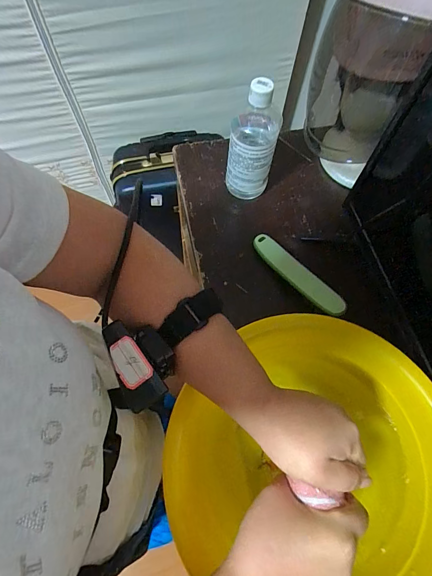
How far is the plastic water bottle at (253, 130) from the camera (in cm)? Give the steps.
Edge pixels: (267, 77), (238, 198)
True size ≈ 18.2 cm
Size in pixels = √((267 - 238)² + (198 - 77)²) = 124 px
Focal length ≈ 320 px
Depth = focal length × true size / size in pixels = 320 × 18.2 / 124 = 47.0 cm
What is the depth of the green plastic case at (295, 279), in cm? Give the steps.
Edge pixels: (254, 238), (343, 314)
True size ≈ 16.6 cm
Size in pixels = √((343 - 254)² + (314 - 238)²) = 117 px
Depth = focal length × true size / size in pixels = 320 × 16.6 / 117 = 45.4 cm
